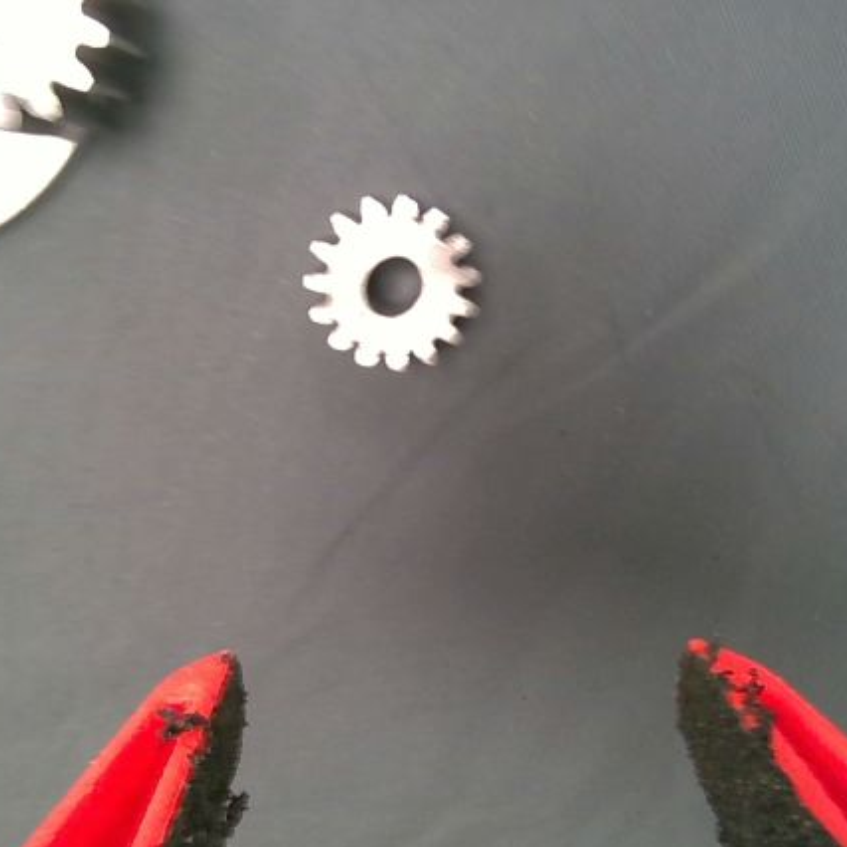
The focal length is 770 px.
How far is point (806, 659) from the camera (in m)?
0.25
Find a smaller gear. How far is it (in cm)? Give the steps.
Pixel: (382, 237)
Opposite edges: (335, 218), (441, 341)
Size in the image = √((441 − 335)² + (341 − 218)²) = 162 px
Physical size ≈ 4.0 cm
Depth = focal length × physical size ÷ size in the image = 770 × 4.0 ÷ 162 = 19.0 cm
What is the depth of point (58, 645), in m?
0.26
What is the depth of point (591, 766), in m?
0.27
